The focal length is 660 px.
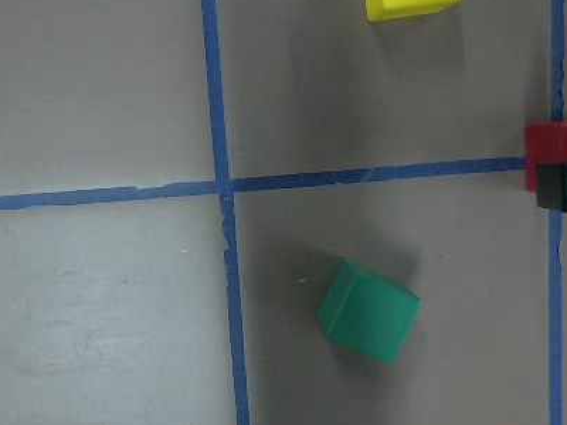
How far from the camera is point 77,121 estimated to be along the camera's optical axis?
0.454 meters

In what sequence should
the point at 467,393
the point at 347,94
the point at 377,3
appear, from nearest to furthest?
the point at 377,3 → the point at 347,94 → the point at 467,393

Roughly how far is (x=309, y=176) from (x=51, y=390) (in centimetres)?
24.9

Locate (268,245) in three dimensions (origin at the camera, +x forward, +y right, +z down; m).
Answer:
(0.480, -0.011, 0.024)

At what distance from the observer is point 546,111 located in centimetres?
48.9

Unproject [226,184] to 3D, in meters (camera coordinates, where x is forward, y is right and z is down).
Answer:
(0.471, -0.041, -0.020)

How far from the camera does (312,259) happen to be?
48.5 cm

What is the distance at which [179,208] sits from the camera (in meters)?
0.470

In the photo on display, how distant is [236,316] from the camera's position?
19.10 inches

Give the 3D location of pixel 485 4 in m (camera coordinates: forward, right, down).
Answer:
(0.474, 0.140, -0.145)

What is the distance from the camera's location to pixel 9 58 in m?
0.443

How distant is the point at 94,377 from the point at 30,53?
23.9 centimetres

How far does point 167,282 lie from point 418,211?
0.190 meters

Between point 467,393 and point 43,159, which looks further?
point 467,393

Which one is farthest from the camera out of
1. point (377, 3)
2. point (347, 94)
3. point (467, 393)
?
point (467, 393)

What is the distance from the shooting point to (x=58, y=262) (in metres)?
0.466

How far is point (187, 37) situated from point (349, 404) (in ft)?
0.971

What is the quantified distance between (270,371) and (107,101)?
0.761ft

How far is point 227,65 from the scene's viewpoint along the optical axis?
460 mm

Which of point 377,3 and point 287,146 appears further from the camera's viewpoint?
point 287,146

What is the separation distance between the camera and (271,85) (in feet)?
1.527

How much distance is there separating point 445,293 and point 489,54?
0.574ft
